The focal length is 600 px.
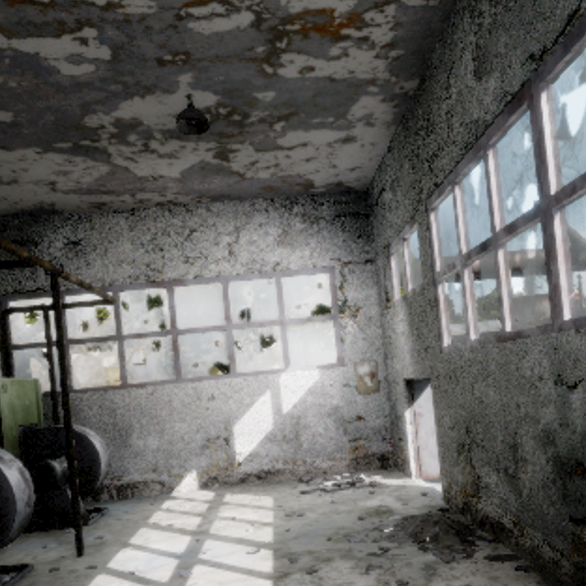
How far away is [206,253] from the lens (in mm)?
14882

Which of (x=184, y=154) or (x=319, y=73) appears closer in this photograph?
(x=319, y=73)

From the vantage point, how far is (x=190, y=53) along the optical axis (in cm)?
859

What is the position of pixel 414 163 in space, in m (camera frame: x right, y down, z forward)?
(2.09, -2.13, 10.51)

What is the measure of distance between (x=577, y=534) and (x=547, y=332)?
1.98 meters

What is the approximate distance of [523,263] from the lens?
52.4 feet

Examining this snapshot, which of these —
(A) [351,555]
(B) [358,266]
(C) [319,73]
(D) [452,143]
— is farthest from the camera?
(B) [358,266]

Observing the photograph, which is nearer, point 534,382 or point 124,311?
point 534,382

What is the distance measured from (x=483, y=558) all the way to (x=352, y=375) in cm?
780

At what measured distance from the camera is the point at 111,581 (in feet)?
24.8

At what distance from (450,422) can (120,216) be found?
952cm

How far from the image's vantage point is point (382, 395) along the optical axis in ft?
47.5

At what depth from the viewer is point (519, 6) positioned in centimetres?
618

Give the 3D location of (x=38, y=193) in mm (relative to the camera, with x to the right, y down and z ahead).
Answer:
(-5420, -2018, 13392)

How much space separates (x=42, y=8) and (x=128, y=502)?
32.7 ft

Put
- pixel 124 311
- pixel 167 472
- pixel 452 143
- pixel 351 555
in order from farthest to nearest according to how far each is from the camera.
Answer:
pixel 124 311 > pixel 167 472 > pixel 452 143 > pixel 351 555

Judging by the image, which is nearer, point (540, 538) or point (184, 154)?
point (540, 538)

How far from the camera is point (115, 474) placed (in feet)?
46.0

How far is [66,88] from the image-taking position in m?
9.22

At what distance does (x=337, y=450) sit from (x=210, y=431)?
312 centimetres

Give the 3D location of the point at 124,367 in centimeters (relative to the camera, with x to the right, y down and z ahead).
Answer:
(-404, 188, 1444)

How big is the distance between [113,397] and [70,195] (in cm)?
468

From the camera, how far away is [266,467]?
14.1 meters
